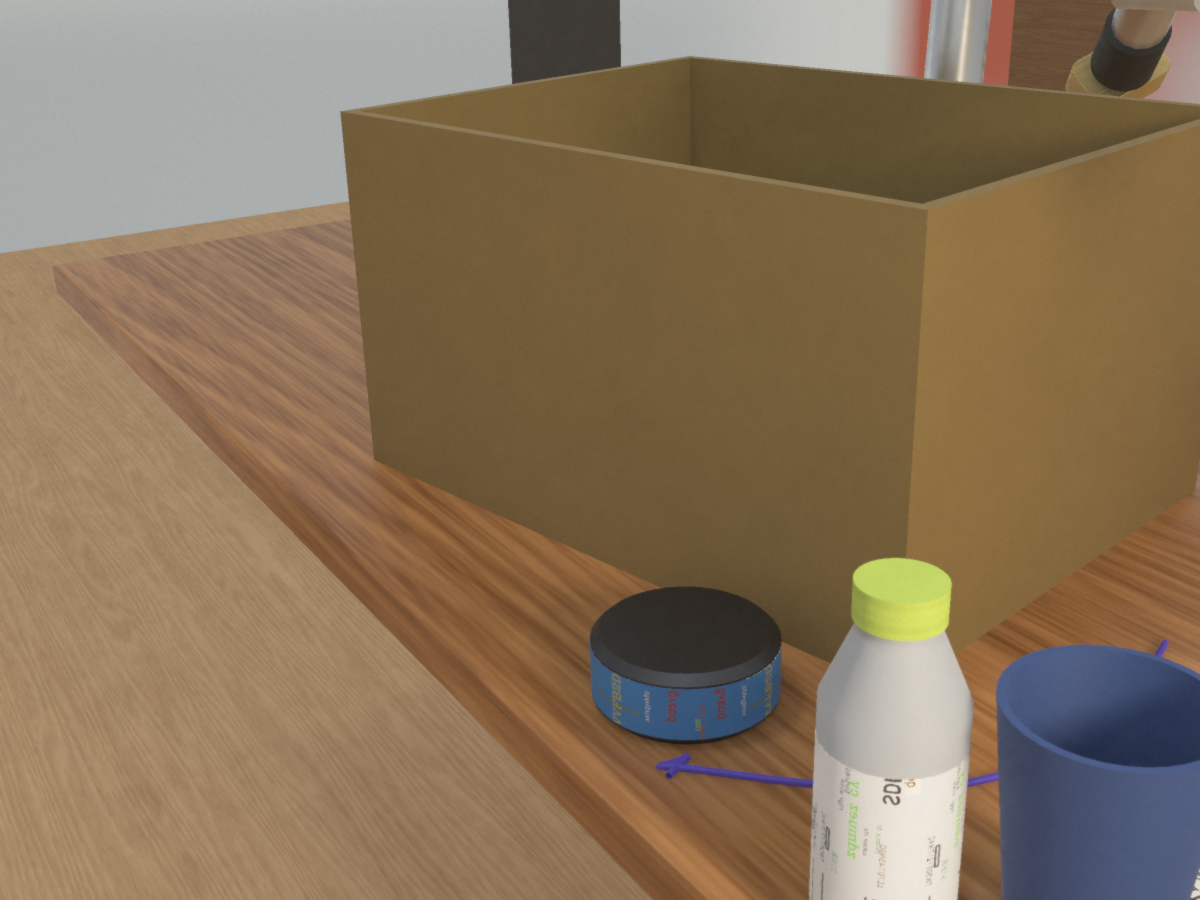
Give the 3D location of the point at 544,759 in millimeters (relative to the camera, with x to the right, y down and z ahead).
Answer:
(-24, 135, 610)

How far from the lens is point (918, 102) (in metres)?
0.871

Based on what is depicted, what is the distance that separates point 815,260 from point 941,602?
0.210m

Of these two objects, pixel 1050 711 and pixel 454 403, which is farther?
pixel 454 403

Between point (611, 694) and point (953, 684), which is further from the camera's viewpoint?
point (611, 694)

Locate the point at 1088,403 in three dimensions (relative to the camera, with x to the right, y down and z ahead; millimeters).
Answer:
(241, -23, 690)

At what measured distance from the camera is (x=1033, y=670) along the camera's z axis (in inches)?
17.98

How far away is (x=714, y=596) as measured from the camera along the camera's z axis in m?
0.646

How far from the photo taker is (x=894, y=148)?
893mm

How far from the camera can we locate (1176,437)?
780 mm

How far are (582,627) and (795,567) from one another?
0.112 metres

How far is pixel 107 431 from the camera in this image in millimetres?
3154

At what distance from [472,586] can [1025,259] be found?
1.055ft

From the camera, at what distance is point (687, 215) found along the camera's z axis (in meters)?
0.639

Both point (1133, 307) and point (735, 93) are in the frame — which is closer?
point (1133, 307)

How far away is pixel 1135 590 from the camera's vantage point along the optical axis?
712 mm

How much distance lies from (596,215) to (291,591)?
185.7 centimetres
